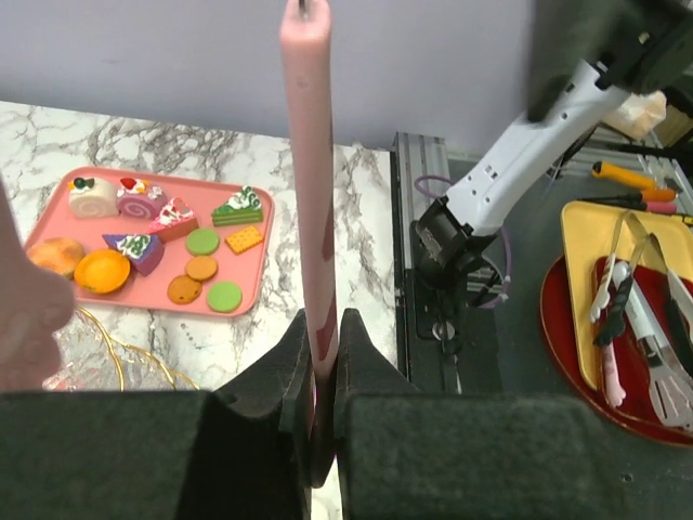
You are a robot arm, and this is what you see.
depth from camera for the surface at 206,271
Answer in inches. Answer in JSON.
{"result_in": 22.3}
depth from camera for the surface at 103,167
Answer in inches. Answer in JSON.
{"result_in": 25.6}
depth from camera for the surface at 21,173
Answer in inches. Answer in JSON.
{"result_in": 24.5}
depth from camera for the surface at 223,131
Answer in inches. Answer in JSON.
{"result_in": 28.8}
